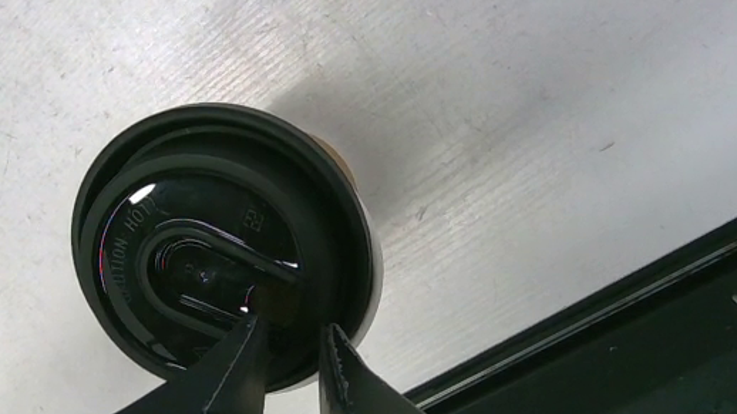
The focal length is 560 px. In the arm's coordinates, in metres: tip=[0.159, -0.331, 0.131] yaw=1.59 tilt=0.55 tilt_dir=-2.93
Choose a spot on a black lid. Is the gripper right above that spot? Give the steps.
Black lid: pixel (216, 215)
Where the gripper would land: (294, 324)
Error right in the image: about -0.021 m
Error up in the image: about 0.029 m
Image right, in the arm's axes = (cos(yaw), sin(yaw)) = (cos(1.59), sin(1.59)) = (-0.019, 1.000)
Image up, in the arm's axes = (-sin(yaw), cos(yaw)) = (-1.000, -0.019)
Move = error right * image right + error up * image up = -0.021 * (-0.019, 1.000) + 0.029 * (-1.000, -0.019) = (-0.029, -0.022) m
Goal = tip + move = (0.159, -0.331) + (-0.029, -0.022) = (0.130, -0.353) m
Length of the move = sqrt((-0.029)^2 + (-0.022)^2) = 0.036 m
Lined up (within 0.02 m)? 0.036 >= 0.02, so no
